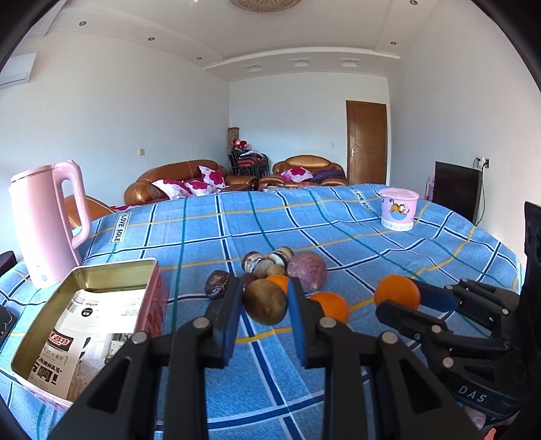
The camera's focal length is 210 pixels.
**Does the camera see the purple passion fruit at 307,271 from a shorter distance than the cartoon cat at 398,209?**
yep

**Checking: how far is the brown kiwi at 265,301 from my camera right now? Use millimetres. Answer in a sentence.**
In camera coordinates, the brown kiwi at 265,301 has a depth of 111 mm.

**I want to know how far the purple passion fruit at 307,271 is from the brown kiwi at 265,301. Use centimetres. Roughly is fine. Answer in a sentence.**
Taking depth into account, the purple passion fruit at 307,271 and the brown kiwi at 265,301 are 12 cm apart.

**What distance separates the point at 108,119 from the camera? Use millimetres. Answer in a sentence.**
In camera coordinates, the point at 108,119 has a depth of 1671 mm.

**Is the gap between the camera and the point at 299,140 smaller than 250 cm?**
nope

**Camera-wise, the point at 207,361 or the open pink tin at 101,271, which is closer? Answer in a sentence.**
The point at 207,361 and the open pink tin at 101,271 differ in depth, and the closer of them is the point at 207,361.

